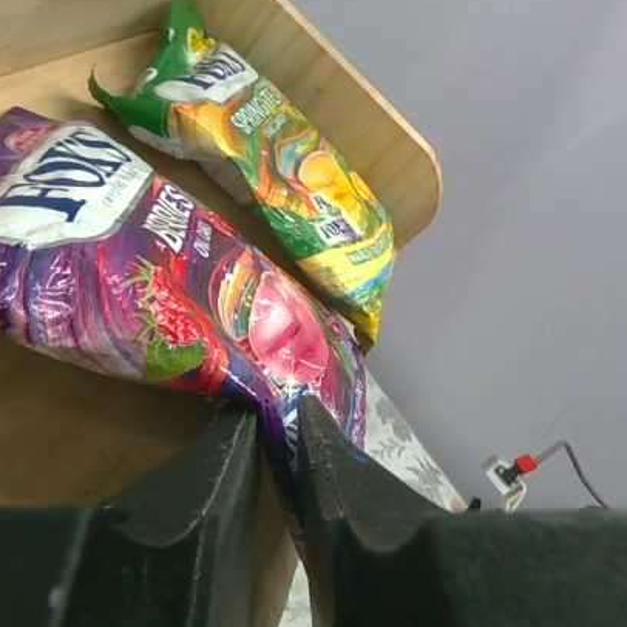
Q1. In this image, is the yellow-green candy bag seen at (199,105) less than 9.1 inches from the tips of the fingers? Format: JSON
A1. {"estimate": true}

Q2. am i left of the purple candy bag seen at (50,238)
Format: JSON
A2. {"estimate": false}

